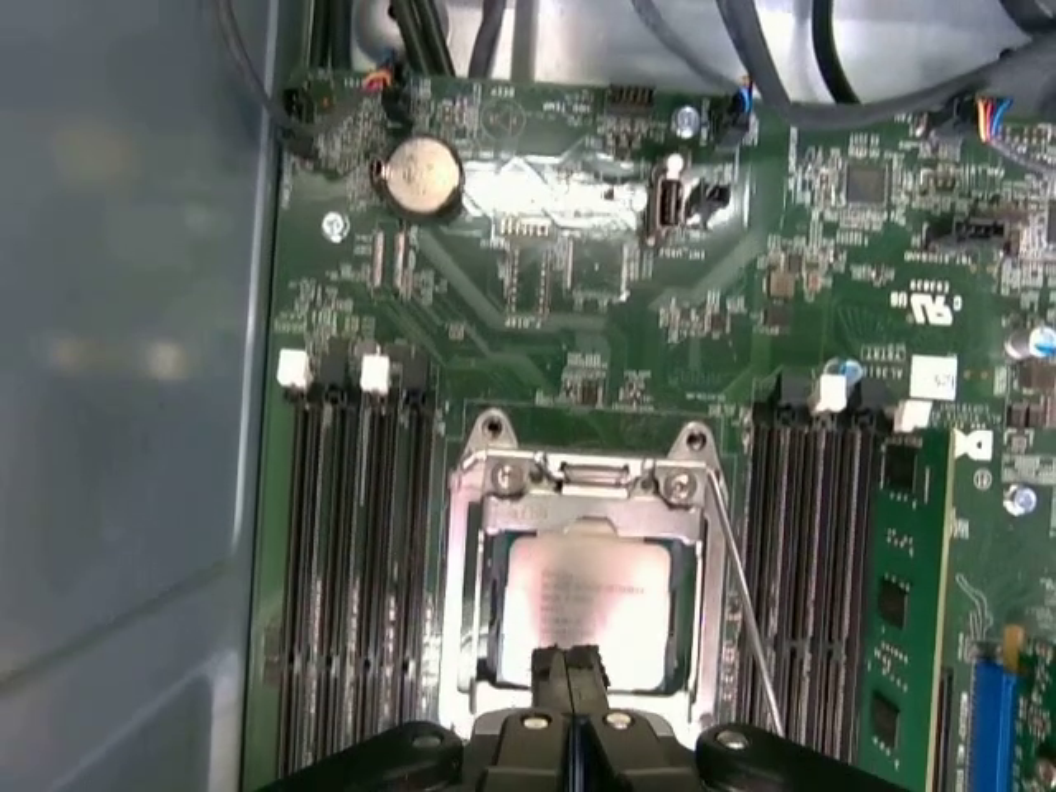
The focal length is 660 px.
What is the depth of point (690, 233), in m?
0.18
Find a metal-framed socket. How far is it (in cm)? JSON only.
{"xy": [466, 563], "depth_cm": 17.7}
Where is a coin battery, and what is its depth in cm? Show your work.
Position in the image: (416, 170)
Endpoints: (397, 146), (447, 218)
Size in the image = sqrt((447 - 397)^2 + (218 - 146)^2) = 88 px
True size ≈ 2.3 cm
Depth = focal length * true size / size in the image = 660 * 2.3 / 88 = 17.2 cm
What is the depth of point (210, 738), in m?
0.17
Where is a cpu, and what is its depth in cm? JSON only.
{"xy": [589, 591], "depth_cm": 17.1}
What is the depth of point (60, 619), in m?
0.10
